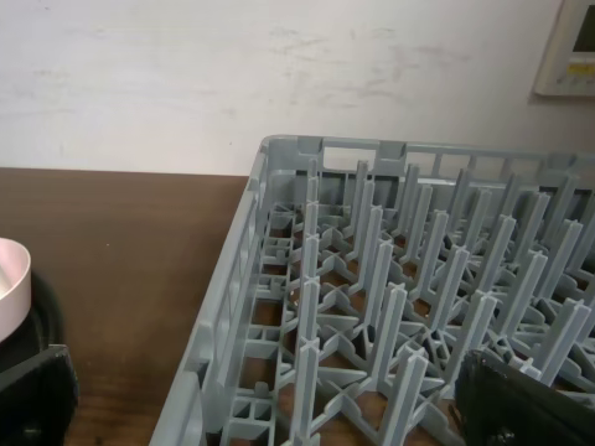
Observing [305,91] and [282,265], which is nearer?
[282,265]

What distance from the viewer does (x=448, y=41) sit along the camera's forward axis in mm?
535

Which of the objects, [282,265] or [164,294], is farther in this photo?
[282,265]

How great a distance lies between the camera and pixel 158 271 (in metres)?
0.40

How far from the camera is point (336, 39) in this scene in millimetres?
530

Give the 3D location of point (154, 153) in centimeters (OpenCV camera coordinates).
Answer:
(-21.9, -10.7, 59.7)

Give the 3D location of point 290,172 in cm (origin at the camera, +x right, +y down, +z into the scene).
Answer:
(-0.9, -6.0, 47.9)

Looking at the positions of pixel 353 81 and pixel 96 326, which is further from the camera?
pixel 353 81

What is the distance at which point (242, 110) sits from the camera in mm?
571

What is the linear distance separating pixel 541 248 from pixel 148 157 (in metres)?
0.53

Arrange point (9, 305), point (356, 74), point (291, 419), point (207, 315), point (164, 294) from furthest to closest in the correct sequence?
point (356, 74) > point (164, 294) > point (9, 305) > point (291, 419) > point (207, 315)

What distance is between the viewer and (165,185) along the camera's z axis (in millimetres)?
578

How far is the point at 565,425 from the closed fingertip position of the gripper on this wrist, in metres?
0.06

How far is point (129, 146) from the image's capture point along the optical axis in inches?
23.30

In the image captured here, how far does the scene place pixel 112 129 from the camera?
1.894ft

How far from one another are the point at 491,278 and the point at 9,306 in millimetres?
400

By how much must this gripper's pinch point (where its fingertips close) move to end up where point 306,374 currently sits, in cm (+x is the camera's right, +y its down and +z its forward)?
(1.2, 4.6, 12.0)

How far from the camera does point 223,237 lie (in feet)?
1.53

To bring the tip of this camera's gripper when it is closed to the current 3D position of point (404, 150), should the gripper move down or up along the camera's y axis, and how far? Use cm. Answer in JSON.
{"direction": "up", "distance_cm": 11.7}

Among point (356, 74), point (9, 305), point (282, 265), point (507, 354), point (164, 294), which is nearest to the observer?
point (9, 305)

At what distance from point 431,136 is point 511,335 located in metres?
0.34

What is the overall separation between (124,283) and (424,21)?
47.9cm

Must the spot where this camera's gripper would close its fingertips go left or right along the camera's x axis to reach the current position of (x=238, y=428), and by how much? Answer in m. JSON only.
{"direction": "left", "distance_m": 0.028}

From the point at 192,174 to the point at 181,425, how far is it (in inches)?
19.52

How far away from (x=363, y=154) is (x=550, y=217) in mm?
221

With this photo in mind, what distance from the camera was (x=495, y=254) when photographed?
360 mm

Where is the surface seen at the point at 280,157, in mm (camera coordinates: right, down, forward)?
(-20, -75, 466)
